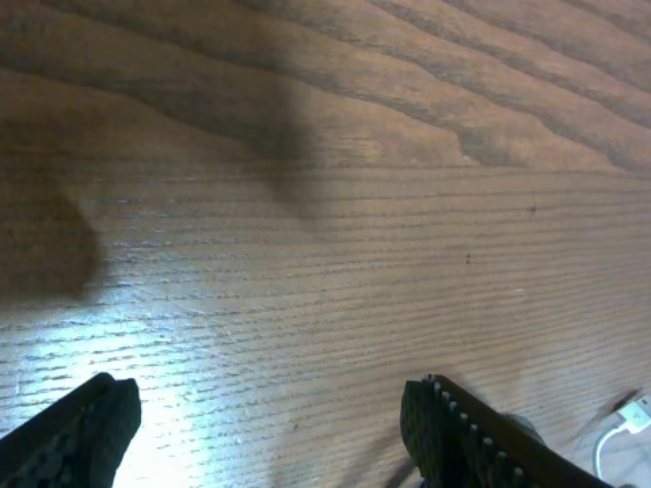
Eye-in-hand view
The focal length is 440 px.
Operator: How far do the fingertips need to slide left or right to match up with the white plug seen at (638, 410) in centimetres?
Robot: Right: 22.7 cm.
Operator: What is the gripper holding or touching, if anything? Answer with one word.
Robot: Nothing
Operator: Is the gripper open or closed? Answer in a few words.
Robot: The gripper is open.
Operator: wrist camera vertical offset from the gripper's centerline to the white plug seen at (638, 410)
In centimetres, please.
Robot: Down: 13.8 cm.
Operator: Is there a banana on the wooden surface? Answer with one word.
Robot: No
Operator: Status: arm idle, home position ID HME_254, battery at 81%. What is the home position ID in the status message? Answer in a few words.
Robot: HME_254
